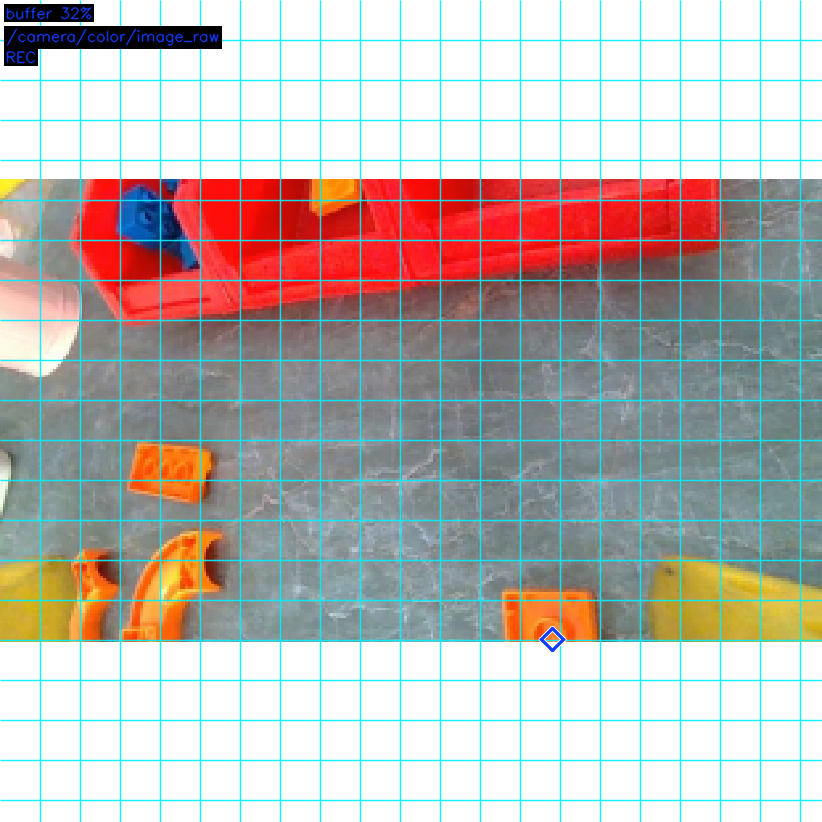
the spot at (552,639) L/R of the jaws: right
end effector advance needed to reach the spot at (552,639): 3 inches
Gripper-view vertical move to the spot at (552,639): down
